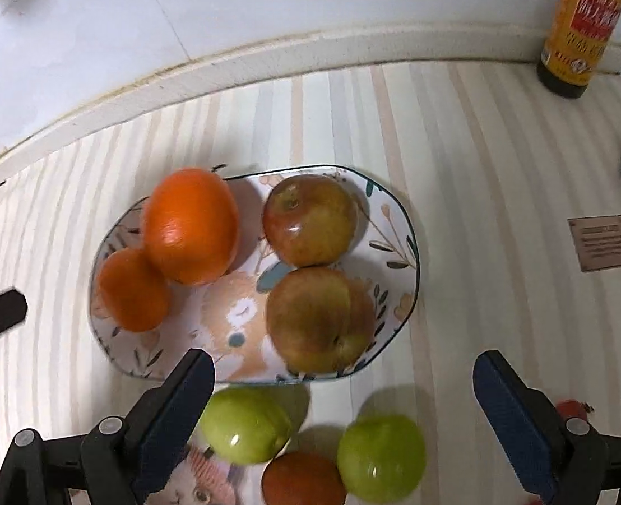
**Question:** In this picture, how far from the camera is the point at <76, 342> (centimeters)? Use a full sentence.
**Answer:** The distance from the camera to the point at <76, 342> is 29.0 centimeters.

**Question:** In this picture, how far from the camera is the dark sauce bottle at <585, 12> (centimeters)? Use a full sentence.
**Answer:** The distance from the camera to the dark sauce bottle at <585, 12> is 18.0 centimeters.

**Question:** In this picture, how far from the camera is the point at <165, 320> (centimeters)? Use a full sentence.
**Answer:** The distance from the camera to the point at <165, 320> is 26.9 centimeters.

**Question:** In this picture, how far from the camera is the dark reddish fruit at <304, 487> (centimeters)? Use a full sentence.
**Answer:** The distance from the camera to the dark reddish fruit at <304, 487> is 17.0 centimeters.

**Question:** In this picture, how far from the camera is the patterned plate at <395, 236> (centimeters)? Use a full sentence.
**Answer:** The distance from the camera to the patterned plate at <395, 236> is 24.0 centimeters.

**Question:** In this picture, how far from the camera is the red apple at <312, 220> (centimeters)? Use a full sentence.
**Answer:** The distance from the camera to the red apple at <312, 220> is 21.2 centimeters.

